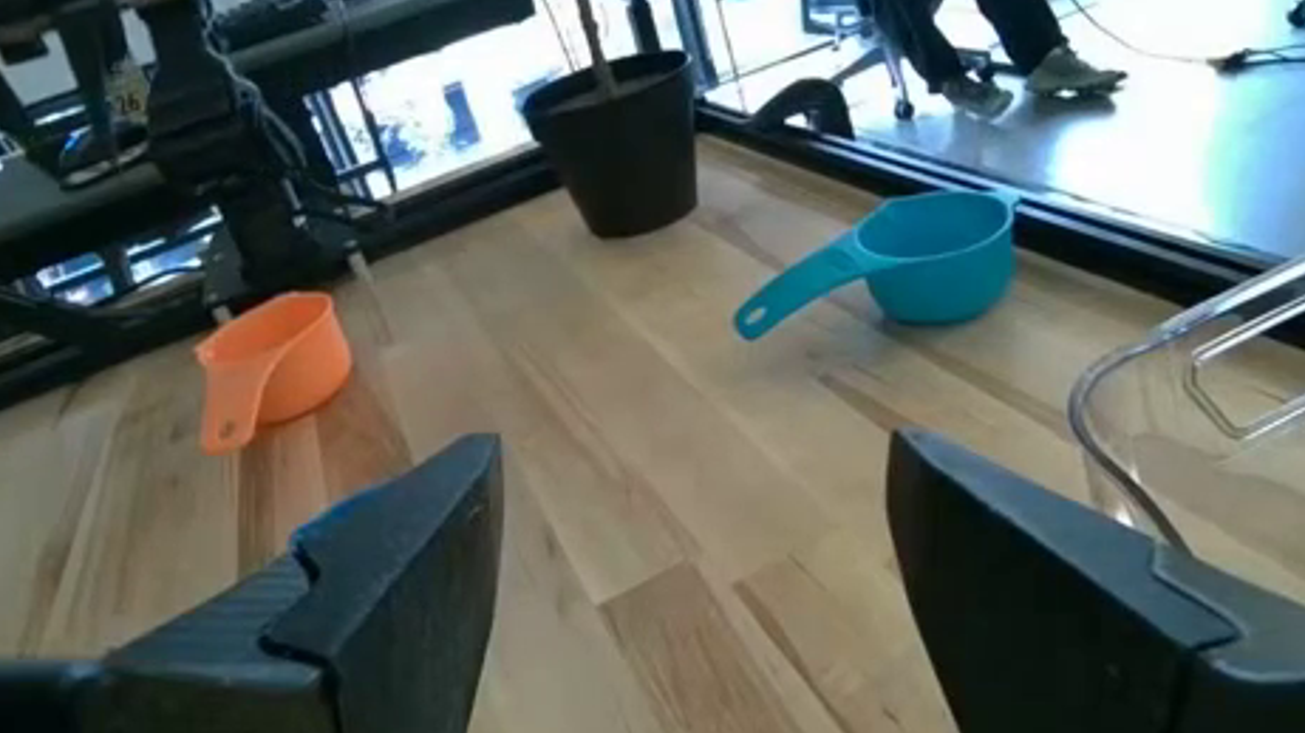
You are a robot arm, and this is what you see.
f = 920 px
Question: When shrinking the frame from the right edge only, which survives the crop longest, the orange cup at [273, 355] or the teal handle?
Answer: the orange cup

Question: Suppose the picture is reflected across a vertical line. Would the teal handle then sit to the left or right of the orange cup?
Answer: left

